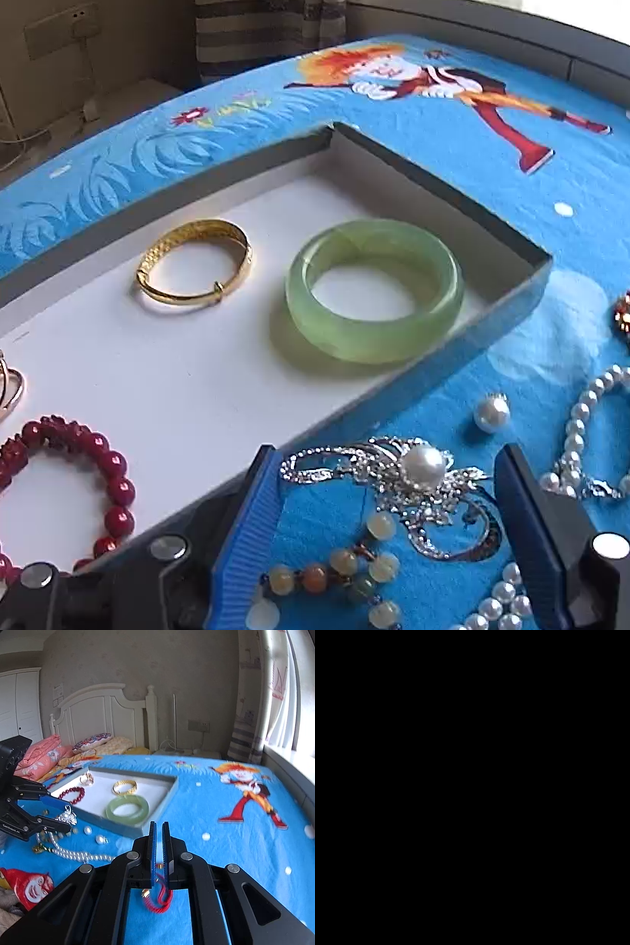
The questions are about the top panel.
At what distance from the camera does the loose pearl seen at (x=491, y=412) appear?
0.165 m

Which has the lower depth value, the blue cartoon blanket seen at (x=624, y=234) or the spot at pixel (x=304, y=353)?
the spot at pixel (x=304, y=353)

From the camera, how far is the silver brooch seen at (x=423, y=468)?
0.109 m

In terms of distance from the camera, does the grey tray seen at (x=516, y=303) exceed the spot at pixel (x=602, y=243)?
nope

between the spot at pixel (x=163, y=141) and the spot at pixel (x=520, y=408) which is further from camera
the spot at pixel (x=163, y=141)

